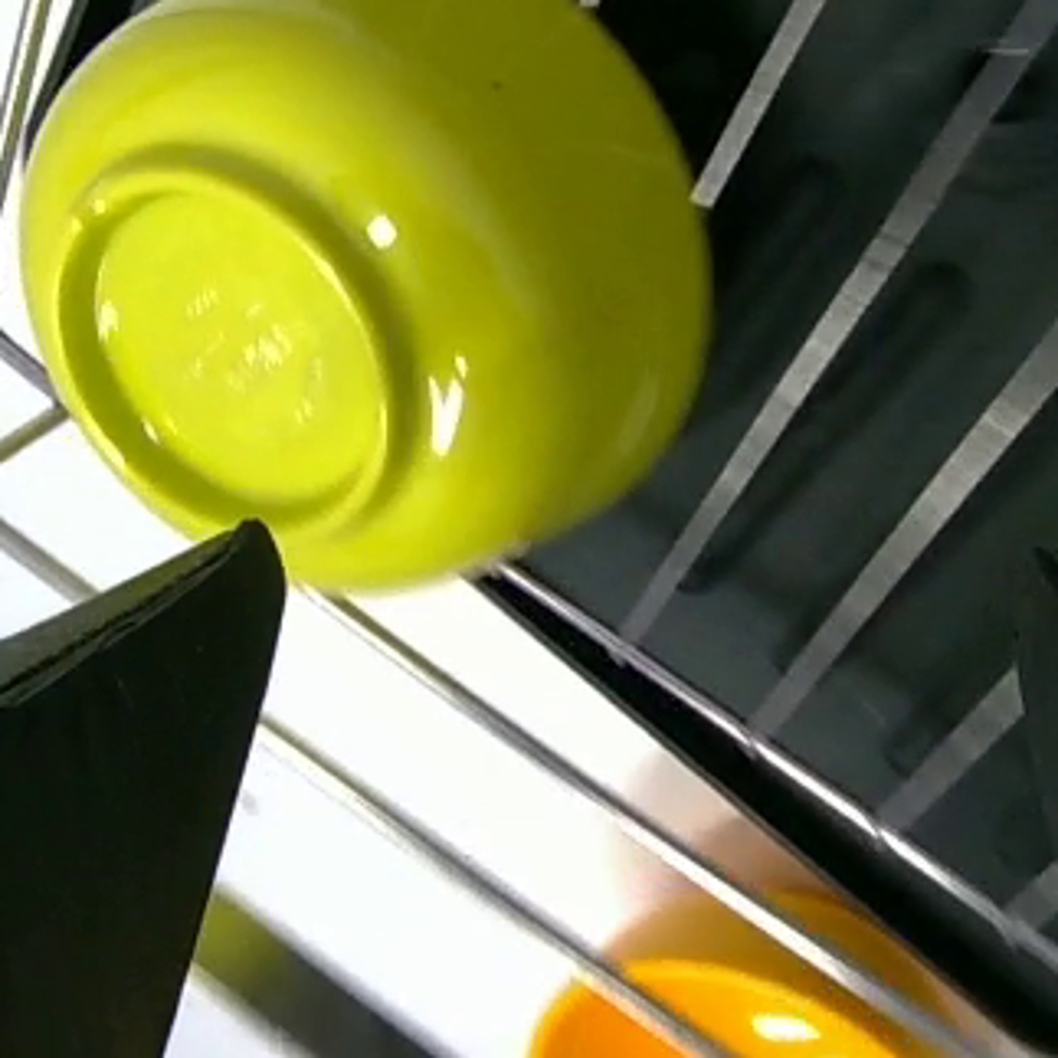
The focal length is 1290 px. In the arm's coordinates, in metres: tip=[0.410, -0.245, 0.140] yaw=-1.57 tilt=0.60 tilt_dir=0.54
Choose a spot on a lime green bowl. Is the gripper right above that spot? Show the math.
Lime green bowl: pixel (358, 250)
Where the gripper would land: (849, 324)
Gap right in the picture ≈ -0.046 m
Gap up in the picture ≈ 0.030 m
Picture right, in the arm's axes = (cos(yaw), sin(yaw)) = (cos(-1.57), sin(-1.57)) = (0.001, -1.000)
Picture up, in the arm's axes = (-sin(yaw), cos(yaw)) = (1.000, 0.001)
Move = gap right * picture right + gap up * picture up = -0.046 * (0.001, -1.000) + 0.030 * (1.000, 0.001) = (0.030, 0.046) m
Goal = tip + move = (0.410, -0.245) + (0.030, 0.046) = (0.440, -0.199) m
Distance to move = sqrt(0.030^2 + 0.046^2) = 0.055 m
Lined up (within 0.02 m)? 0.055 >= 0.02, so no
